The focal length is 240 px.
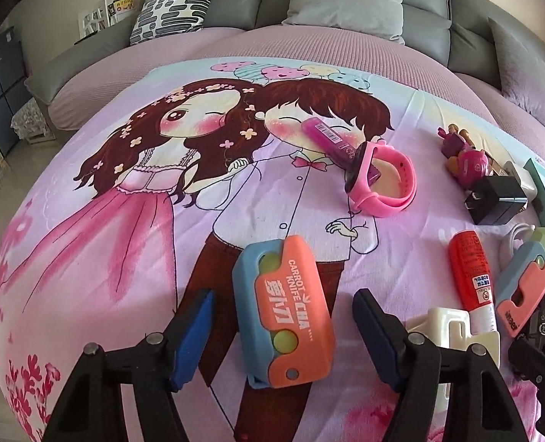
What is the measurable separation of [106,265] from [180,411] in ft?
0.320

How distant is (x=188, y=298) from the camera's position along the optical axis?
11.4cm

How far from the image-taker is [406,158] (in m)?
0.154

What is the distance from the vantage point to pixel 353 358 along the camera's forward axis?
0.318 ft

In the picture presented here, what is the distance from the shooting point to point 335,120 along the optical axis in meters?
0.201

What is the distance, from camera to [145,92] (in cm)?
25.5

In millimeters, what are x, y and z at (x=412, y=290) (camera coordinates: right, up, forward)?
(81, -40, 114)

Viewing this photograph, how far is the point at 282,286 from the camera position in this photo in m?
0.100

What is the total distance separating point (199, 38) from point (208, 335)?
80.9cm

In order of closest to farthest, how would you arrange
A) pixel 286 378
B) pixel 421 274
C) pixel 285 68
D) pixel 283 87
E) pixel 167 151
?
pixel 286 378, pixel 421 274, pixel 167 151, pixel 283 87, pixel 285 68

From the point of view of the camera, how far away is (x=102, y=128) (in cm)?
21.3

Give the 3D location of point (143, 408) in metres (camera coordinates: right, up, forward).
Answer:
(-0.034, -0.048, 0.039)

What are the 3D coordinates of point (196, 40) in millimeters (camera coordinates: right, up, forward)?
(-242, 564, 542)

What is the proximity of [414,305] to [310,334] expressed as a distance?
68 mm

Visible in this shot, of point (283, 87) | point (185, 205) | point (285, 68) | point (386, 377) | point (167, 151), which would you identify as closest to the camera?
point (386, 377)

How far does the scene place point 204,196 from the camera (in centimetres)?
15.3

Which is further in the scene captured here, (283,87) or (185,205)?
(283,87)

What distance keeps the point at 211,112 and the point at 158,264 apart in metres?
0.154

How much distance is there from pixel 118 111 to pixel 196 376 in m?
0.304

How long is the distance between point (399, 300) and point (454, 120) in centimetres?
27.7

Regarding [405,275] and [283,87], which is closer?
[405,275]

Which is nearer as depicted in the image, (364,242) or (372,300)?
(372,300)

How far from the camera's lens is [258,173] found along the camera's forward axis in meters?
0.166
